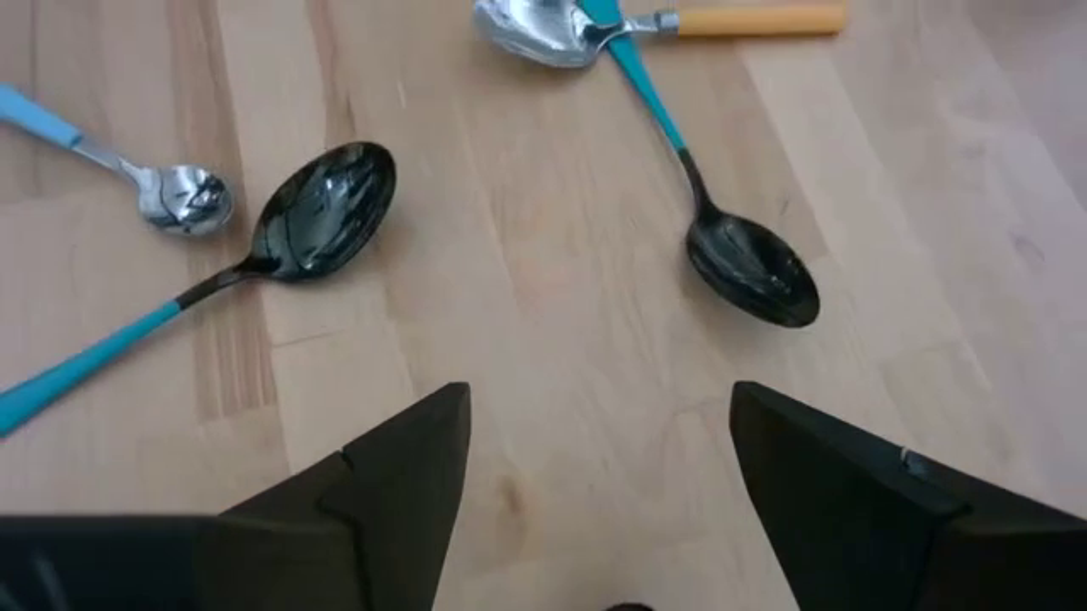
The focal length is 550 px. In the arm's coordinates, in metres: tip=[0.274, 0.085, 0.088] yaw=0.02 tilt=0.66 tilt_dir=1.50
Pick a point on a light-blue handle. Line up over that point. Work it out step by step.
Light-blue handle: at (24, 399)
Where the gripper would land: (556, 433)
Offset right in the picture ≈ -0.181 m
Offset up in the picture ≈ 0.009 m
Picture right, in the arm's axes = (cos(yaw), sin(yaw)) = (cos(0.02), sin(0.02)) = (1.000, 0.020)
Picture up, in the arm's axes = (-sin(yaw), cos(yaw)) = (-0.020, 1.000)
Move = offset right · picture right + offset up · picture up = -0.181 · (1.000, 0.020) + 0.009 · (-0.020, 1.000) = (-0.181, 0.005) m
New position = tip + move = (0.274, 0.085) + (-0.181, 0.005) = (0.093, 0.090) m
Distance to move = √((-0.181)² + 0.005²) = 0.181 m
Lined up before the move (within 0.02 m)? 0.181 ≥ 0.02, so no
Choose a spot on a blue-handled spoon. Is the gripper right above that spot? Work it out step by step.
Blue-handled spoon: at (744, 262)
Where the gripper would land: (556, 433)
Offset right in the picture ≈ 0.070 m
Offset up in the picture ≈ 0.064 m
Picture right, in the arm's axes = (cos(yaw), sin(yaw)) = (cos(0.02), sin(0.02)) = (1.000, 0.020)
Picture up, in the arm's axes = (-sin(yaw), cos(yaw)) = (-0.020, 1.000)
Move = offset right · picture right + offset up · picture up = 0.070 · (1.000, 0.020) + 0.064 · (-0.020, 1.000) = (0.069, 0.065) m
New position = tip + move = (0.274, 0.085) + (0.069, 0.065) = (0.343, 0.150) m
Distance to move = √(0.069² + 0.065²) = 0.095 m
Lined up (within 0.02 m)? 0.095 ≥ 0.02, so no
